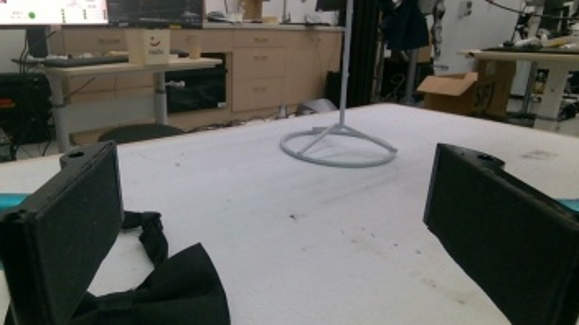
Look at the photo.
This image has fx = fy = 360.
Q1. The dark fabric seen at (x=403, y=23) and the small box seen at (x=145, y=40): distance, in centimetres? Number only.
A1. 124.1

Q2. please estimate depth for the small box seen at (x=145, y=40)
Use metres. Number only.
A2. 1.464

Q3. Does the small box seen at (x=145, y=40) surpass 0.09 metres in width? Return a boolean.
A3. true

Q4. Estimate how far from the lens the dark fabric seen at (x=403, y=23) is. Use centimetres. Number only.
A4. 39.3

